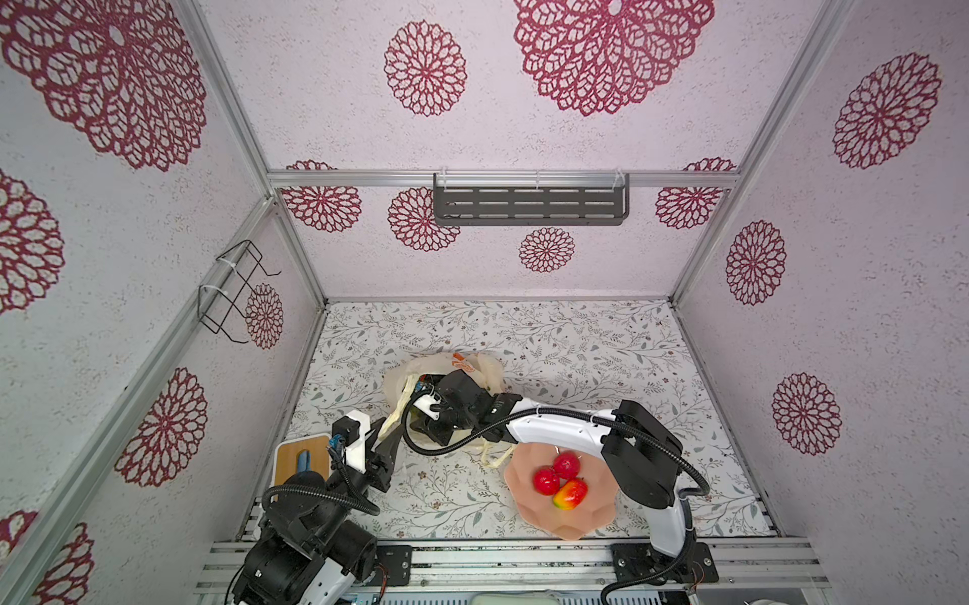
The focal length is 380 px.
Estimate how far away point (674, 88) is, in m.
0.808
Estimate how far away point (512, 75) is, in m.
0.784
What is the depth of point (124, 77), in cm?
58.3
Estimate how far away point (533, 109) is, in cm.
83.8
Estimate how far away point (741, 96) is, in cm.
81.9
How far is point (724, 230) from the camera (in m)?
1.044
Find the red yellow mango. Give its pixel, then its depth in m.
(572, 493), 0.803 m
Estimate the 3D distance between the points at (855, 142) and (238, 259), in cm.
122.2
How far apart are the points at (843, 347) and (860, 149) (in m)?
0.357
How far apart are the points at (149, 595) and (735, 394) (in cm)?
133.7
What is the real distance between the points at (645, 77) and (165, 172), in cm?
94.8
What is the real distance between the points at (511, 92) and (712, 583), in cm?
108.3
